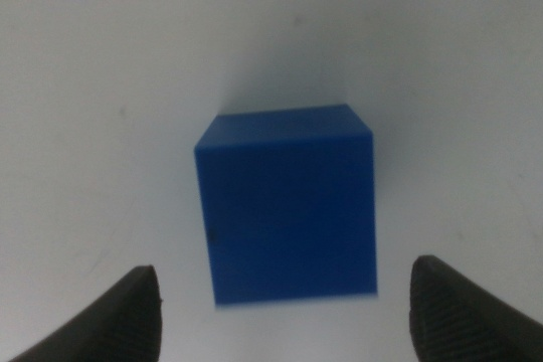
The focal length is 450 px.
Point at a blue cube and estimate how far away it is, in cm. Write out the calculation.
Location: (284, 160)
Edge pixels: (203, 210), (373, 197)
Apparent size = √((373 - 203)² + (210 - 197)²) = 170 px
Actual size ≈ 5.1 cm
Depth = focal length · actual size / apparent size = 450 · 5.1 / 170 = 13.5 cm
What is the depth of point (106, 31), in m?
0.17
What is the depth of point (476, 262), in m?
0.19
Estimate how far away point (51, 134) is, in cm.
17.7
